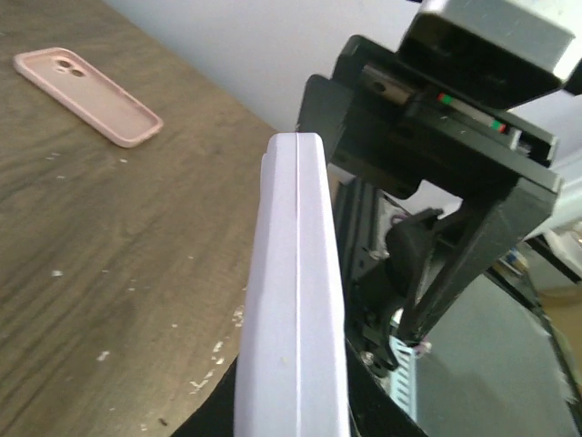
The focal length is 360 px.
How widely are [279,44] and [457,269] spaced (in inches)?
22.69

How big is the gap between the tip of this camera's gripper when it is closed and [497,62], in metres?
0.101

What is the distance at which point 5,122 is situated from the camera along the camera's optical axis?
0.341m

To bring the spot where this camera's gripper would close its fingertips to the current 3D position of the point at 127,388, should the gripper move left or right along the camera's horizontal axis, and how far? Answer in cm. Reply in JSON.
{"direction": "left", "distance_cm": 12.6}

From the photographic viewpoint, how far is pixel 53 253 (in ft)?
0.960

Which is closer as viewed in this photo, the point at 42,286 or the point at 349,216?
the point at 42,286

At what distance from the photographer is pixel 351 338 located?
41.6cm

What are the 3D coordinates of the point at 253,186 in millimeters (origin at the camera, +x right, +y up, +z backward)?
(-59, 50, -506)

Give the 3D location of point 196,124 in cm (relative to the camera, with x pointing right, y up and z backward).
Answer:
(-14.2, 14.2, -51.7)

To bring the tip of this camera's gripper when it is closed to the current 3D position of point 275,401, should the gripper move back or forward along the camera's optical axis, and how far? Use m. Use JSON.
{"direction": "back", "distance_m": 0.044}

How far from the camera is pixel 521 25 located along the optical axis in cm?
9.1

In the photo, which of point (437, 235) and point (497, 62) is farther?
point (437, 235)

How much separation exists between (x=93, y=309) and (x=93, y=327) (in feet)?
0.051

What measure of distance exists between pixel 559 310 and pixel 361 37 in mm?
3668

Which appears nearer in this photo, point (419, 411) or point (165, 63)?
point (419, 411)

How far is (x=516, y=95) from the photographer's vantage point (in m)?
0.118

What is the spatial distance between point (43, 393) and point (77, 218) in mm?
152

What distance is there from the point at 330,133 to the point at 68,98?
377mm

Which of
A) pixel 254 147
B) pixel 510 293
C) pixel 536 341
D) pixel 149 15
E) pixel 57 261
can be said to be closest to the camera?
pixel 57 261

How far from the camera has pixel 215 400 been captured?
58 millimetres

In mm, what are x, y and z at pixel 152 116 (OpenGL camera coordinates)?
(-184, 135, -458)

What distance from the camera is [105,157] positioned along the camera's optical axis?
1.265 feet

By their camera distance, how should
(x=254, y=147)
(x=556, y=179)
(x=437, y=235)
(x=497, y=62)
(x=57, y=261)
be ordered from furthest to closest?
(x=254, y=147) > (x=57, y=261) > (x=437, y=235) > (x=556, y=179) > (x=497, y=62)

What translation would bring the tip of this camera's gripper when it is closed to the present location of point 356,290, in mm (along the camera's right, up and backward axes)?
(80, -55, -368)

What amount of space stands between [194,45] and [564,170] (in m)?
0.600

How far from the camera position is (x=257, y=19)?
59.6cm

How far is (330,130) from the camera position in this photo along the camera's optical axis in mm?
146
